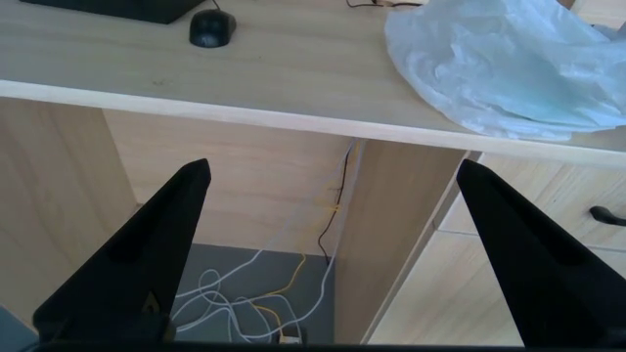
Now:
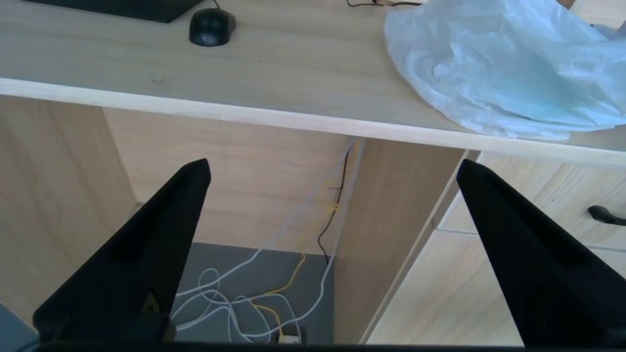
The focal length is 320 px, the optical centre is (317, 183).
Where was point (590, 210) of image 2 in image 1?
[591, 211]
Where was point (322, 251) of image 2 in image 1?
[322, 252]
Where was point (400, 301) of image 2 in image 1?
[401, 302]
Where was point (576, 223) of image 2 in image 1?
[577, 224]
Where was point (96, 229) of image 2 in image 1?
[96, 230]
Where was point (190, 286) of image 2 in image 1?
[190, 287]
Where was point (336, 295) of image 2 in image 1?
[337, 296]
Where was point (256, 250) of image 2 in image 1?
[257, 251]
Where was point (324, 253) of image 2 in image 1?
[324, 254]
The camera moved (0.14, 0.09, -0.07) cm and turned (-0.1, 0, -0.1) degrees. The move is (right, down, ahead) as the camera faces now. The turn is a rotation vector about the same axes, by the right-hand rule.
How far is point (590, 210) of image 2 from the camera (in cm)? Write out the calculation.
Match in image 1: (591, 211)
Lens distortion: small
With the camera's turn undone = (591, 211) rotated by (0.1, 0, 0.1) degrees = (591, 211)
Parallax in x = 591 - 590 = 1 px, too small to triangulate
Depth by eye ~ 43.7 cm
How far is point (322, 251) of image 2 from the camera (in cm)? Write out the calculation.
Match in image 1: (322, 252)
Lens distortion: small
With the camera's turn undone = (322, 252) rotated by (0.1, 0, 0.1) degrees = (322, 251)
Parallax in x = 322 - 322 = 0 px, too small to triangulate
Depth by eye ~ 137.5 cm
